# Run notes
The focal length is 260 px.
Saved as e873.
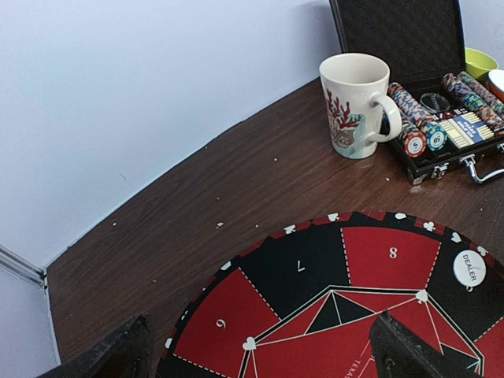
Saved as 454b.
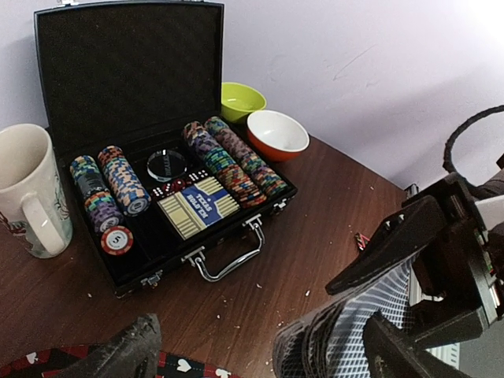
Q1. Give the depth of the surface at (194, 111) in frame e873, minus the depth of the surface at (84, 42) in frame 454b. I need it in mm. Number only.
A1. 204

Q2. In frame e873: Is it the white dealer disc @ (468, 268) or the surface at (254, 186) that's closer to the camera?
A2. white dealer disc @ (468, 268)

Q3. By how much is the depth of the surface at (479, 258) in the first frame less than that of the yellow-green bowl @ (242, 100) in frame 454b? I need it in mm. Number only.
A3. 300

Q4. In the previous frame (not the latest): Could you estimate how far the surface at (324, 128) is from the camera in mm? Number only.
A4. 445

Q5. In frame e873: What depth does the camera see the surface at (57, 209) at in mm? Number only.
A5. 394

